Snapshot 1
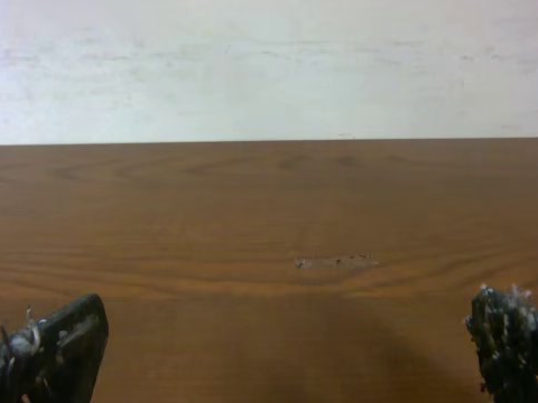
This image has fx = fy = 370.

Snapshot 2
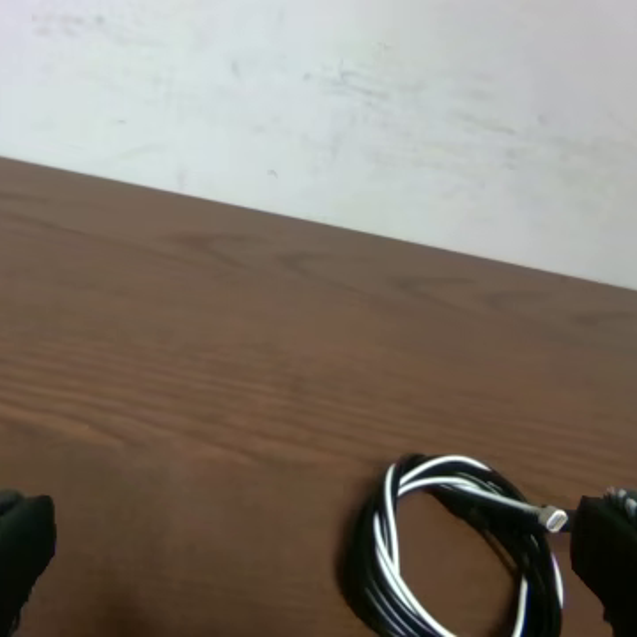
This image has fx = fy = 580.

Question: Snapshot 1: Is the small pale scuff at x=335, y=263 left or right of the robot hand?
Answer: right

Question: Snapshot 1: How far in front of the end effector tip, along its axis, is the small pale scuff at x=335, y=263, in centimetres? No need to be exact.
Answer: about 22 cm

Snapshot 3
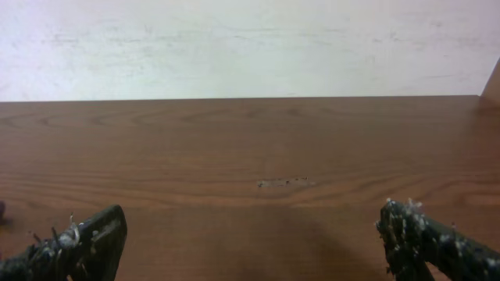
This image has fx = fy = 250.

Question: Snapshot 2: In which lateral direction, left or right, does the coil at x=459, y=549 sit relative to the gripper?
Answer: right

